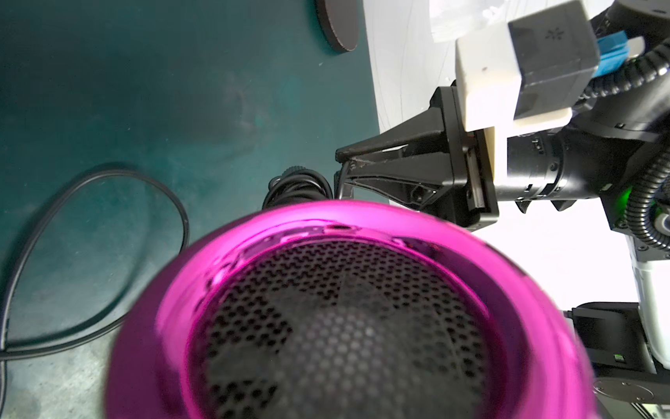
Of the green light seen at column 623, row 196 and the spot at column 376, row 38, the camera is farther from the spot at column 376, row 38.
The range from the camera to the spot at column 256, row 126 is 31.4 centimeters.
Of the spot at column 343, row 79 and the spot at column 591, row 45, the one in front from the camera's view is the spot at column 591, row 45.
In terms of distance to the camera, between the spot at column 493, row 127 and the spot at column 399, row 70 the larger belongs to the spot at column 399, row 70.
